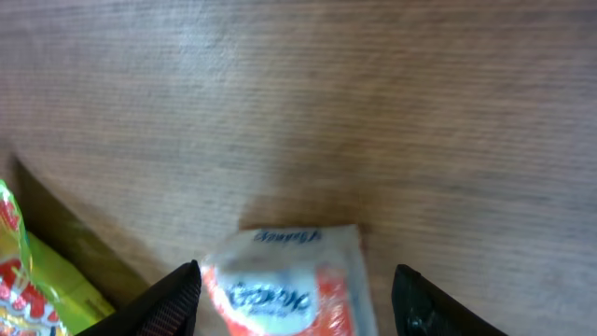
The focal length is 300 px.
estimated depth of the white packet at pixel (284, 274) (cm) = 9.5
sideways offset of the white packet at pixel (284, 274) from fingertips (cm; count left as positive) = 0.3
